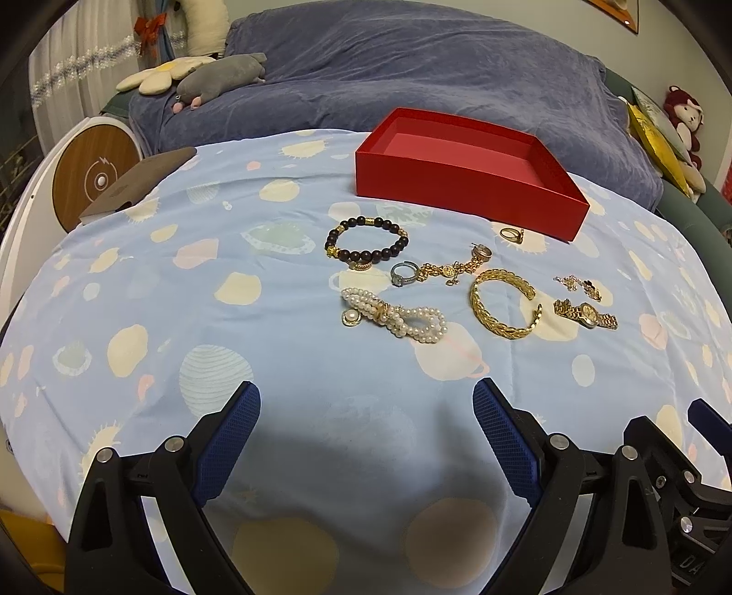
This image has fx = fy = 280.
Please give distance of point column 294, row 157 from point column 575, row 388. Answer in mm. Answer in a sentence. Taking depth into account, point column 294, row 157 and point column 575, row 388 are 398 mm apart.
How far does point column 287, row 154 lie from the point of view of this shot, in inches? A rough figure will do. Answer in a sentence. Relative to the camera, point column 287, row 154 sits at a depth of 14 in.
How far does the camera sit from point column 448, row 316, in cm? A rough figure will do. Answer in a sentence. The estimated depth of point column 448, row 316 from the camera is 18 cm.
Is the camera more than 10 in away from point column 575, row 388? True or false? false
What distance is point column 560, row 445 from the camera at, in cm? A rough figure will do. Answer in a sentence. Seen from the camera, point column 560, row 445 lies at a depth of 6 cm.
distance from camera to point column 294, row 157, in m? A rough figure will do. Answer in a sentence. In this image, the depth of point column 294, row 157 is roughly 0.34 m.
